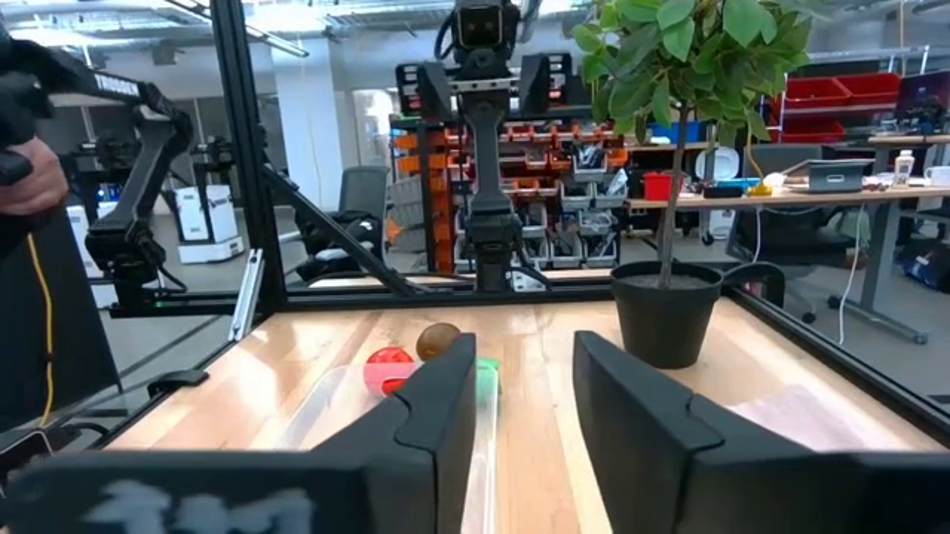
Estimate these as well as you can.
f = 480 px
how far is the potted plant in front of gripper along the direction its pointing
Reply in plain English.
Still 0.298m.
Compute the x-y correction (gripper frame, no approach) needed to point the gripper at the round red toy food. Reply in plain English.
The move is 0.101m to the left and 0.210m down.
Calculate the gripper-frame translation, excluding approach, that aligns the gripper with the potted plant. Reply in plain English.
The offset is 0.146m to the right and 0.079m up.
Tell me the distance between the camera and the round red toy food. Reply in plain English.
Its depth is about 0.483m.
